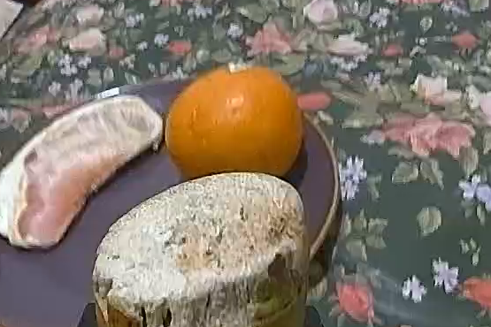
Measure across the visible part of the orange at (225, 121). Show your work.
True size: about 6.3 cm
Edges: (165, 123), (301, 120)
Size in pixels = sqrt((301 - 165)^2 + (123 - 120)^2) = 136 px
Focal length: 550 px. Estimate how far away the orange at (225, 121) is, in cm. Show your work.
Depth = focal length * true size / size in pixels = 550 * 6.3 / 136 = 25.5 cm
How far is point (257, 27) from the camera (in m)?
0.50
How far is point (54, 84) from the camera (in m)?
0.49
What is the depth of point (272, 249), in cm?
8.5
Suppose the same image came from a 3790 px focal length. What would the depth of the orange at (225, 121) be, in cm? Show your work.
Depth = focal length * true size / size in pixels = 3790 * 6.3 / 136 = 175.6 cm
